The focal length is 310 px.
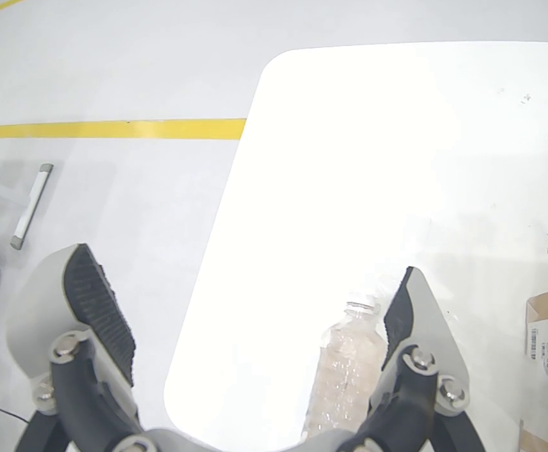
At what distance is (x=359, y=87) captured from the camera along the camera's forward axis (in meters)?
0.46

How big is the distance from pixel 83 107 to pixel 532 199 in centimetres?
197.0

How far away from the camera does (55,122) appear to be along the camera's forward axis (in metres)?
1.69

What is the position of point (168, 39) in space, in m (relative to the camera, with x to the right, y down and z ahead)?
(-0.555, -0.983, 1.635)

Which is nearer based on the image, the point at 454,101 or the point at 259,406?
the point at 259,406

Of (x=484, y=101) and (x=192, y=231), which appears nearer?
(x=484, y=101)

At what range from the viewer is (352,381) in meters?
0.33

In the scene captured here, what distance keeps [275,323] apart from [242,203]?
177mm

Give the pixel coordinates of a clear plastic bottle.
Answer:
[342,362]

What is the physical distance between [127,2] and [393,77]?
2.15 meters

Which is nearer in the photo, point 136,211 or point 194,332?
point 194,332

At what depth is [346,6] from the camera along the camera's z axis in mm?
1362

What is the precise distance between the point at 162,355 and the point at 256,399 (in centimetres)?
83.3

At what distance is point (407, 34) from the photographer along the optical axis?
122.2 centimetres

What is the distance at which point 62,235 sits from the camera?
4.498ft

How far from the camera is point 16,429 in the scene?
3.586ft

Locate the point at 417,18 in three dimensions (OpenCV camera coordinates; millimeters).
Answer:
(547, -789, 1234)

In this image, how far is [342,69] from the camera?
477 millimetres
